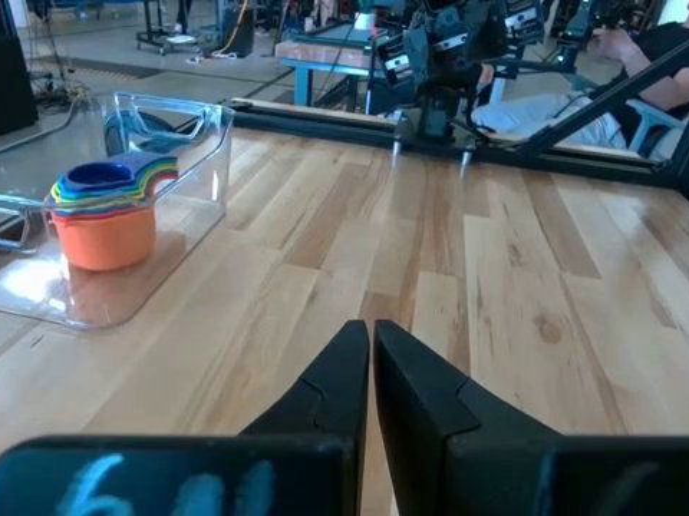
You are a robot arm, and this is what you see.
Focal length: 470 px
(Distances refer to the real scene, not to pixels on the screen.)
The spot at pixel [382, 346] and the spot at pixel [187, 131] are 47.6 cm apart.
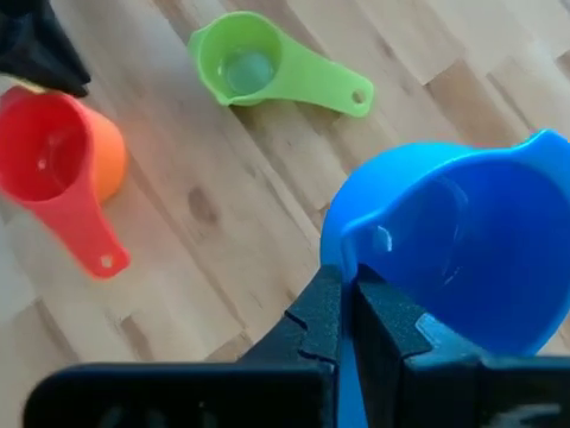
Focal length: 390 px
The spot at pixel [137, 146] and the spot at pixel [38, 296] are 15.1 cm apart.
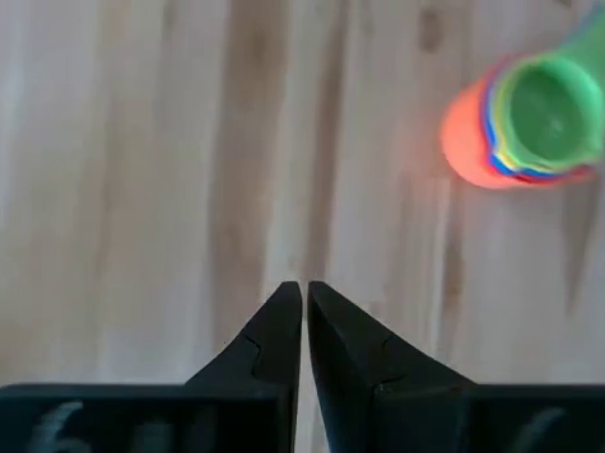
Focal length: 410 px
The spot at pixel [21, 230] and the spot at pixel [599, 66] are 38.2 cm apart.
